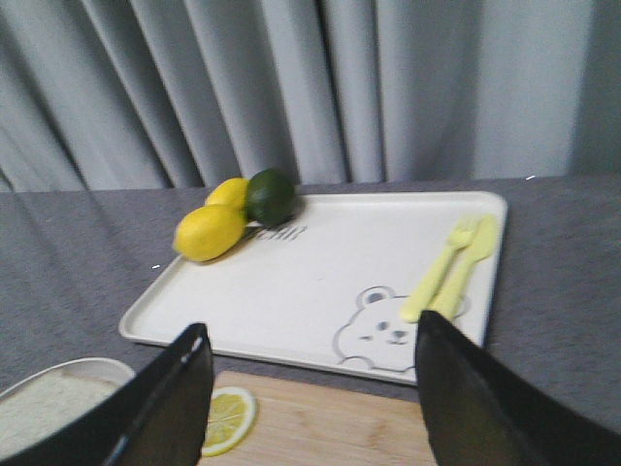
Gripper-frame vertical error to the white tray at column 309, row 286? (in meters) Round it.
It's 0.17 m down.

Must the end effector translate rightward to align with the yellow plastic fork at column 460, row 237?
Yes

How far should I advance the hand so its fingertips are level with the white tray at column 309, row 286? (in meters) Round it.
About 0.36 m.

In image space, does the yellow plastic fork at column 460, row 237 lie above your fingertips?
Yes.

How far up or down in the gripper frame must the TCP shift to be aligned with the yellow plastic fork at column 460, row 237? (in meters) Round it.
You'd move 0.12 m down.

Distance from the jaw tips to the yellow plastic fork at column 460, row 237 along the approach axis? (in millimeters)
Still 375 mm.

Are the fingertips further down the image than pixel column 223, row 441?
No.

